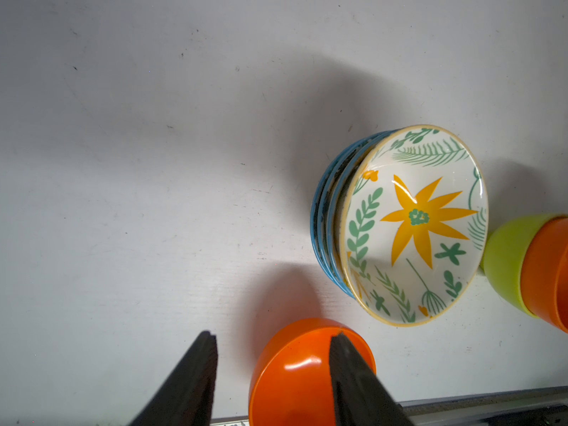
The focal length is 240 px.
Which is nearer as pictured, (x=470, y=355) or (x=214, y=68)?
(x=214, y=68)

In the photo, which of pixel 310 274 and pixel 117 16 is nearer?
pixel 117 16

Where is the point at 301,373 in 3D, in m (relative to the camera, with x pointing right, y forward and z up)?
(0.016, 0.232, -0.144)

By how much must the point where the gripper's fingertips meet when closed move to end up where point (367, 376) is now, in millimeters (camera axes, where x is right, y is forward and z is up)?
(28, -23, 3)

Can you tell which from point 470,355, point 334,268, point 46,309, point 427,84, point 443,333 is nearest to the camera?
point 334,268

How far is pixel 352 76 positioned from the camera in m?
0.228

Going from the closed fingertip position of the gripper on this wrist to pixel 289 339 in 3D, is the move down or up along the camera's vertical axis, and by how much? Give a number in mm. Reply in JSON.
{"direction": "down", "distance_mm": 43}

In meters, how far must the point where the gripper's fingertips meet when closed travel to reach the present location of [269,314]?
0.146

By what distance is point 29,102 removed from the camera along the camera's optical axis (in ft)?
0.509

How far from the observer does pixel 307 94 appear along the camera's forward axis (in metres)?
0.216

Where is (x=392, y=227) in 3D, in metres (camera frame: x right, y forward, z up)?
(0.091, 0.204, -0.011)

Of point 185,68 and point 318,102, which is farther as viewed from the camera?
point 318,102

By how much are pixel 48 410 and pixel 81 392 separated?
0.082ft

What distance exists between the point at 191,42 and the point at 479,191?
23.7cm

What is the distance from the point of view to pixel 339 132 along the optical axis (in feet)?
0.759

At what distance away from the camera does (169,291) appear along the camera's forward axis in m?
0.201

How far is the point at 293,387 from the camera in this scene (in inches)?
9.00

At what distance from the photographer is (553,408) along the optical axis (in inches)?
16.50

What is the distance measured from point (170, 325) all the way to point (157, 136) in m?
0.149

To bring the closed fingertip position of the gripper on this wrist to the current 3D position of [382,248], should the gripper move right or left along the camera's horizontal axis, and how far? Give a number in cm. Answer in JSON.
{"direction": "right", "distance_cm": 8.5}

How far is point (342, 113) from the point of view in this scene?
0.229m

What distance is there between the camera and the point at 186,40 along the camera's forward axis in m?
0.180

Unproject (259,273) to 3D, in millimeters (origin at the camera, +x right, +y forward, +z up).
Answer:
(-23, 225, -53)

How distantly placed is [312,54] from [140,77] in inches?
5.65

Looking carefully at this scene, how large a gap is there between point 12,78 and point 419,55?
0.341 m

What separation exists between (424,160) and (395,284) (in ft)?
0.292

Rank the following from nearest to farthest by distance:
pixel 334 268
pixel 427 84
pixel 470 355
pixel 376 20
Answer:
pixel 334 268, pixel 376 20, pixel 427 84, pixel 470 355
